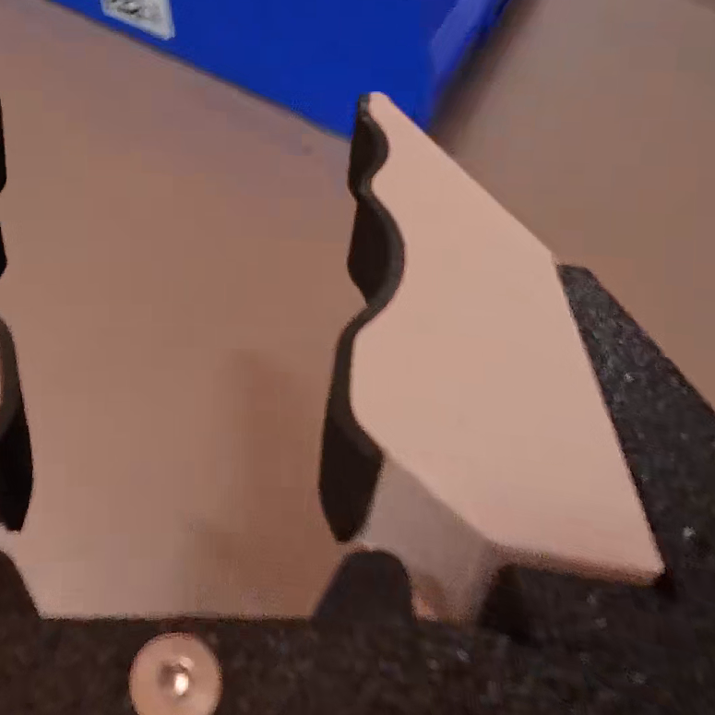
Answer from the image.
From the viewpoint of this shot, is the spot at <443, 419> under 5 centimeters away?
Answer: no
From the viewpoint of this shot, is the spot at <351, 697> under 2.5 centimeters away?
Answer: no
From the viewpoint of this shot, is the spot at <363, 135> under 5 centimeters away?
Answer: no
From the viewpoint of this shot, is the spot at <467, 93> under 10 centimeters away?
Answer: no
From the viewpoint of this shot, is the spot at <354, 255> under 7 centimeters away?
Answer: no
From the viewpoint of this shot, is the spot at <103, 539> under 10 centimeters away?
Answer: no
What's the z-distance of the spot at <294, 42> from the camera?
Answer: 29.1 centimeters
